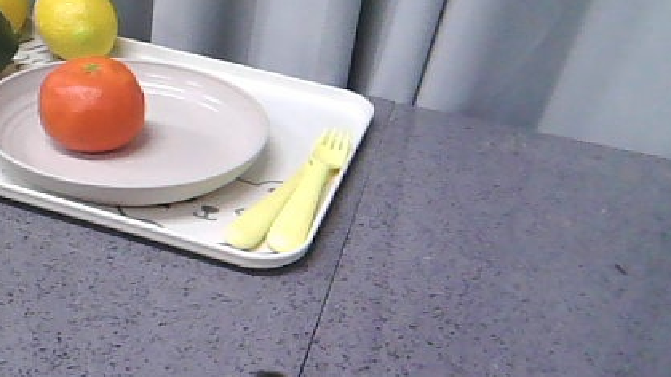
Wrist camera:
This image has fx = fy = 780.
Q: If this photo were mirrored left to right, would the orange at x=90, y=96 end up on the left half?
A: no
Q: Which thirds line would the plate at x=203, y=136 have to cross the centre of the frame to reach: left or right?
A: right
